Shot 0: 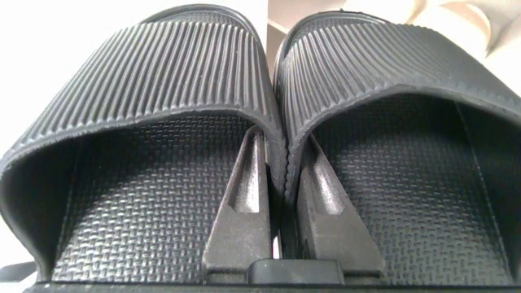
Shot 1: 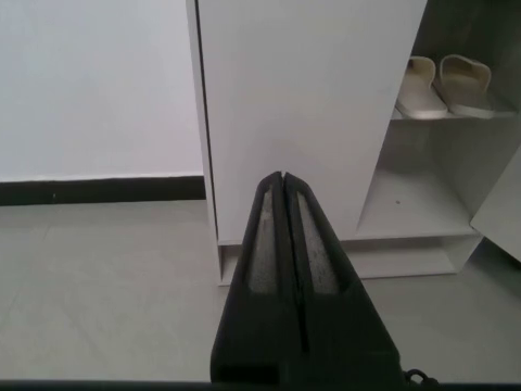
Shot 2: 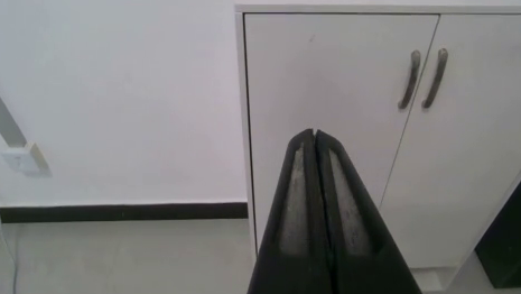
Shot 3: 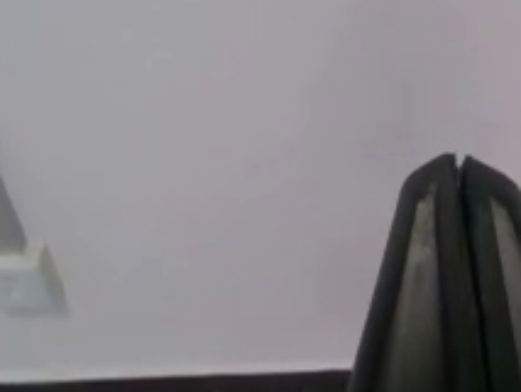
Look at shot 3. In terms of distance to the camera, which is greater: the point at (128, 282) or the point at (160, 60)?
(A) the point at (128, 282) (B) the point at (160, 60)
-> (A) the point at (128, 282)
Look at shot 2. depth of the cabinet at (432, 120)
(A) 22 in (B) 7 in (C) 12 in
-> (A) 22 in
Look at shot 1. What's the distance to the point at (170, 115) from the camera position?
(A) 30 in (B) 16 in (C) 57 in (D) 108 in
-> (A) 30 in
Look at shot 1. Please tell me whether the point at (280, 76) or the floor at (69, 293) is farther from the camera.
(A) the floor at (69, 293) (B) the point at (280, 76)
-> (A) the floor at (69, 293)
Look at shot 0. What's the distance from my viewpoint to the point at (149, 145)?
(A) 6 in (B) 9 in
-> (A) 6 in
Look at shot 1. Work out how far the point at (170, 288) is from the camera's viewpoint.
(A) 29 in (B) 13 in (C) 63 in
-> (A) 29 in
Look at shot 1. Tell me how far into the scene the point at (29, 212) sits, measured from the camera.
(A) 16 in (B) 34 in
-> (B) 34 in
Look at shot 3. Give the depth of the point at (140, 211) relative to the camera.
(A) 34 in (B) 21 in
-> (A) 34 in
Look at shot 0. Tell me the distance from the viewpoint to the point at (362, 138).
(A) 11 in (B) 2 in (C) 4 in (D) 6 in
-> (D) 6 in
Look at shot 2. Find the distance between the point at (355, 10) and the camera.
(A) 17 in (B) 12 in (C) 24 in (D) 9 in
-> (A) 17 in
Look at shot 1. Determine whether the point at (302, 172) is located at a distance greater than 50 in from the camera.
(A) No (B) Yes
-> (A) No
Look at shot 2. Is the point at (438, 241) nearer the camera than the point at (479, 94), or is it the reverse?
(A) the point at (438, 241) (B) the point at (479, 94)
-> (B) the point at (479, 94)
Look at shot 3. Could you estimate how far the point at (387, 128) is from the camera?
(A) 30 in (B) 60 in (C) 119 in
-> (A) 30 in
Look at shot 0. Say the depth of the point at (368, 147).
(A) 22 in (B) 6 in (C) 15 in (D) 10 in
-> (B) 6 in
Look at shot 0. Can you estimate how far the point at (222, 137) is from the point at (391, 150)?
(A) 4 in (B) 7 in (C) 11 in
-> (A) 4 in
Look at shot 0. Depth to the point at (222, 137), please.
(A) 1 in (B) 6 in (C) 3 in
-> (B) 6 in
